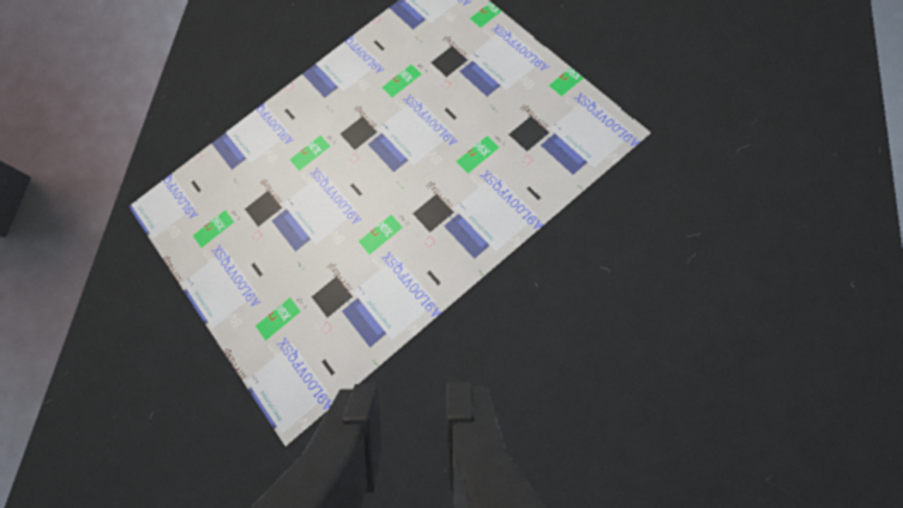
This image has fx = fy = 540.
<question>How far should I advance the hand so its fingertips are level with the sheet of paper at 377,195?</question>
<answer>About 242 millimetres</answer>
<question>How far are the pincers' tips from the spot at 694,373?</question>
<answer>About 221 millimetres</answer>
<question>What's the gripper-frame vertical offset between the gripper's line and the sheet of paper?</question>
<answer>22 millimetres up</answer>
